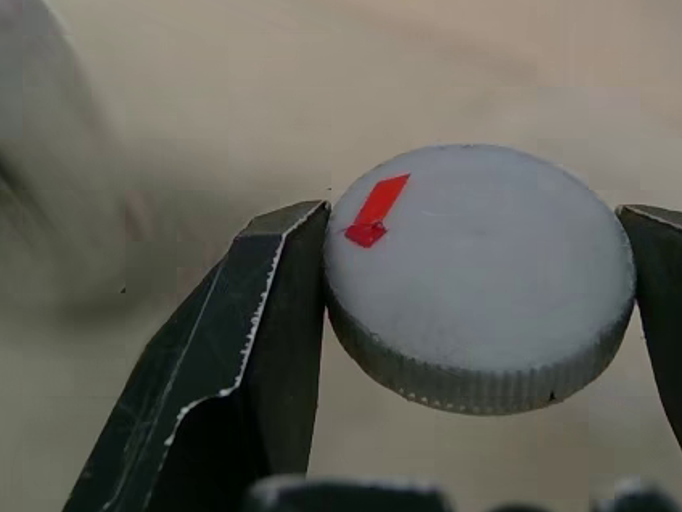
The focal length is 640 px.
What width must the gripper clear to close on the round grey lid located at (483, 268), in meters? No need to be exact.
Probably around 0.04 meters.

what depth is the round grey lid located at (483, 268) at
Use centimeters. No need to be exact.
It's about 9 centimeters away.

